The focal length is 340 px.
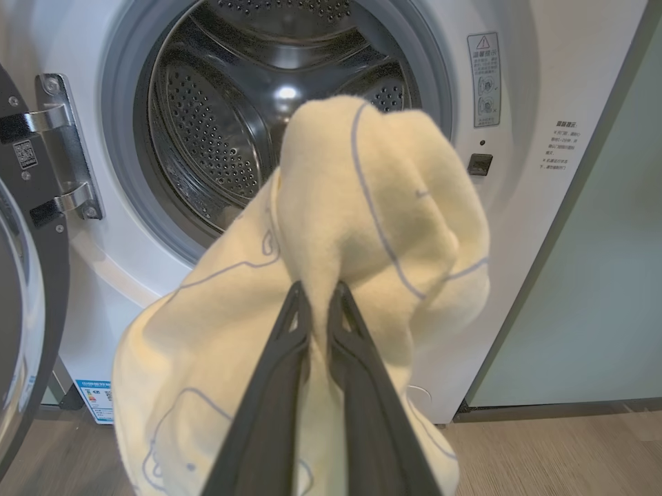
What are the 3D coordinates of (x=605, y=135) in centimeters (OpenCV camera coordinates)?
(26.5, -10.9, 31.8)

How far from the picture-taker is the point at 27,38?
25.0 cm

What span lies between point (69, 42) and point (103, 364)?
1.318 feet

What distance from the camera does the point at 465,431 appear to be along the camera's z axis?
24.18 inches

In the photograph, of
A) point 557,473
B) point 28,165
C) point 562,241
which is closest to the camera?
point 28,165

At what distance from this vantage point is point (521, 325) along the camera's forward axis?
0.46 m

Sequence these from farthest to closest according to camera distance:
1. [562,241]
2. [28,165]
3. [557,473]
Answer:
[557,473] > [562,241] > [28,165]

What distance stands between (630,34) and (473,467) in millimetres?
624

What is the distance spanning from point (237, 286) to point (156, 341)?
4.5cm

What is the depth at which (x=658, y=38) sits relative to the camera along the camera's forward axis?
0.27m

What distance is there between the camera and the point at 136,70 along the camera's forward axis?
0.27 meters

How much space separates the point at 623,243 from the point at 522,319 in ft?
0.49

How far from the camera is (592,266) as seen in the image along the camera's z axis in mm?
411

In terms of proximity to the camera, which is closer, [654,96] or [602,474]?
[654,96]

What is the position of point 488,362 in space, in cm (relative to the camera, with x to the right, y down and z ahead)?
(23.5, 17.3, 50.6)

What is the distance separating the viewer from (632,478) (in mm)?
570

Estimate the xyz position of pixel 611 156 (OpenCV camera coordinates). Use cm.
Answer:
(28.1, -9.2, 33.1)

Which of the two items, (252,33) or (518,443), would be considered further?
(518,443)

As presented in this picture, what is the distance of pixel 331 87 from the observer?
349 mm

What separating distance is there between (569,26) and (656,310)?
0.44 meters

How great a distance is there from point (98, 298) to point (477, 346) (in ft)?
1.64

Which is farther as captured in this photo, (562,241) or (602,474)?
(602,474)

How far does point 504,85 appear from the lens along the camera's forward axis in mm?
304
